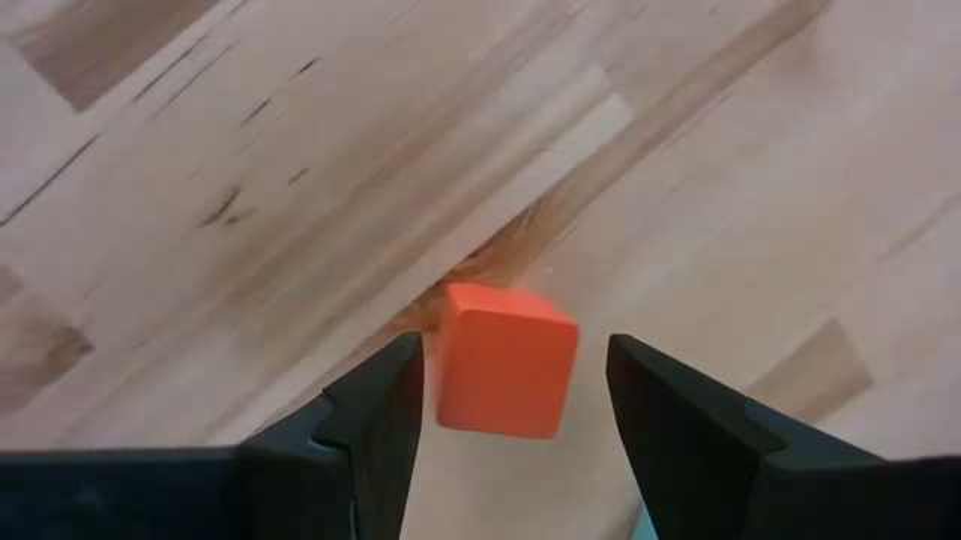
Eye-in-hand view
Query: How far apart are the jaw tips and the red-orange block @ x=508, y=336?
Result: 0.7 cm.
